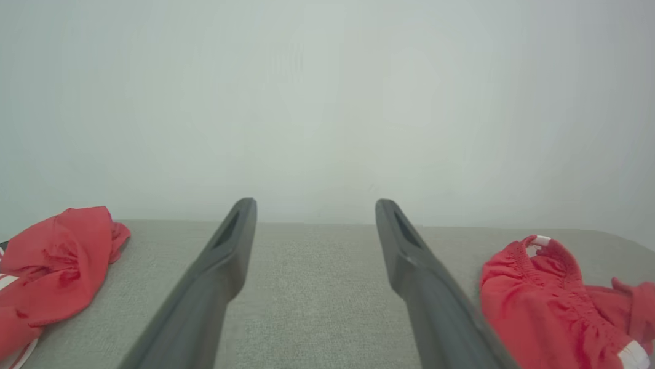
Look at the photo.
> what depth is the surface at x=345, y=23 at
52.2 cm
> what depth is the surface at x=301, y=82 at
54.5 cm
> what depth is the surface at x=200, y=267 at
7.8 cm
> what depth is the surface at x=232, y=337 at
26.0 cm
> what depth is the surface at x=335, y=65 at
54.5 cm
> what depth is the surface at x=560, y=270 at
36.1 cm
